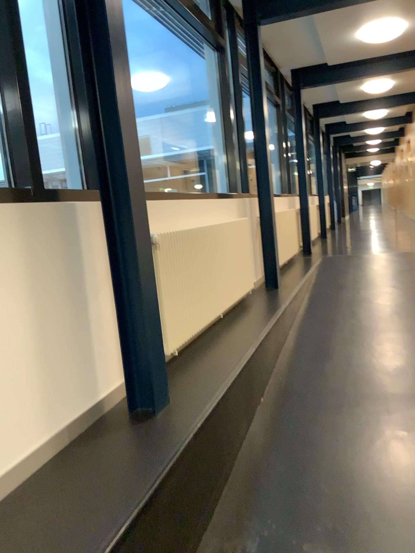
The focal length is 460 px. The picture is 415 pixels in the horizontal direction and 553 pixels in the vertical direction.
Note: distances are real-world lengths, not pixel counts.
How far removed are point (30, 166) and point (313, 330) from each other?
3087mm

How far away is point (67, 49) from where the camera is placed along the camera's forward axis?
2.38 meters

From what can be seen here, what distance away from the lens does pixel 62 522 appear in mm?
1457

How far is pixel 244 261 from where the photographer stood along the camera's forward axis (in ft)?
14.7

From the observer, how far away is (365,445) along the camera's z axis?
253 cm

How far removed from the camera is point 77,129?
95.1 inches

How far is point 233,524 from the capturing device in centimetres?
207

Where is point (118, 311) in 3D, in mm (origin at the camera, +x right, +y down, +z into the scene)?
(-419, 194, 2193)

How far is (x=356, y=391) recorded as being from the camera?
312 cm

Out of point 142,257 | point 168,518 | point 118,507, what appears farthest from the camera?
point 142,257

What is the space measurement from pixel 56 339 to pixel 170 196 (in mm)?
1546

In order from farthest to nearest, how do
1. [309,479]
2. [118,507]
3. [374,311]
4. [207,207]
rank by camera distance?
[374,311] → [207,207] → [309,479] → [118,507]

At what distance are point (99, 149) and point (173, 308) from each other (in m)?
1.08

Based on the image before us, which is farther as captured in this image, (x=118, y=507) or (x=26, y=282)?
(x=26, y=282)

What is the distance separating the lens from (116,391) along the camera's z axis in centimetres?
243

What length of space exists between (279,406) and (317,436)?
1.40ft

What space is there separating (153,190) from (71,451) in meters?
1.72

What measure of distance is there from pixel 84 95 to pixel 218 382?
168 centimetres

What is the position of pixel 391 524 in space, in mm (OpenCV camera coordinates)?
(793, 1093, 1969)

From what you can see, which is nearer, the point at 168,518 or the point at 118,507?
the point at 118,507

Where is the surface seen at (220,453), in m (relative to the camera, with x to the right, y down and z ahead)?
(0.07, 0.92, 2.31)

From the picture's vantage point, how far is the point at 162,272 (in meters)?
2.78

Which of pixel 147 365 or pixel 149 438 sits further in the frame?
pixel 147 365
